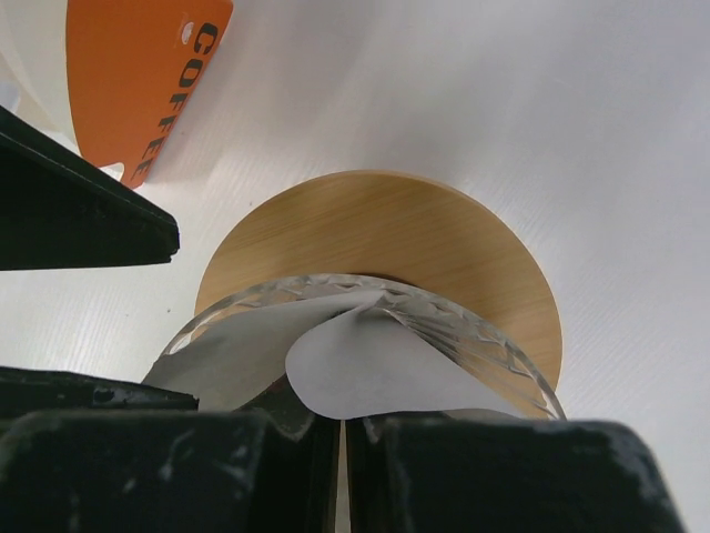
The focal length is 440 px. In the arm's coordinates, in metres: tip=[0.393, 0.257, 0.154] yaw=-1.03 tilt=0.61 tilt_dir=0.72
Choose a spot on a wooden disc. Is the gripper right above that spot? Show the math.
Wooden disc: pixel (375, 222)
Going straight down, the gripper lands at: (372, 244)
Error right in the image ≈ 0.010 m
Error up in the image ≈ 0.038 m
Image right, in the arm's axes = (cos(yaw), sin(yaw)) = (cos(-1.03), sin(-1.03)) = (0.515, -0.857)
Image up, in the arm's axes = (-sin(yaw), cos(yaw)) = (0.857, 0.515)
Move = error right * image right + error up * image up = 0.010 * (0.515, -0.857) + 0.038 * (0.857, 0.515) = (0.038, 0.011) m
Goal = tip + move = (0.393, 0.257) + (0.038, 0.011) = (0.431, 0.268) m
Length of the move = sqrt(0.038^2 + 0.011^2) = 0.040 m
Lined up (within 0.02 m)? 0.040 >= 0.02, so no
